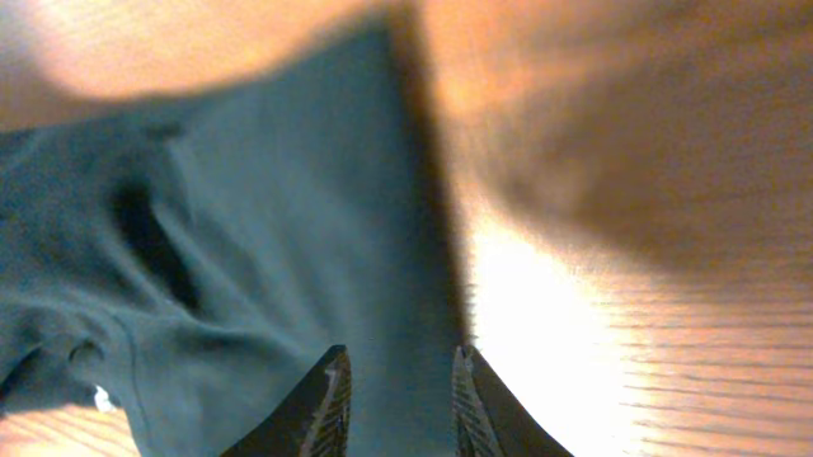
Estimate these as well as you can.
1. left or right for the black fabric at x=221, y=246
left
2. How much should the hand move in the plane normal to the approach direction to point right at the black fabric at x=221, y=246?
92 mm to the left, 25 mm down
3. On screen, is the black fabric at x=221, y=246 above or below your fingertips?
above
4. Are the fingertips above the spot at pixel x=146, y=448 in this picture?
yes
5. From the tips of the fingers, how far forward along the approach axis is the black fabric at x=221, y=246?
approx. 113 mm
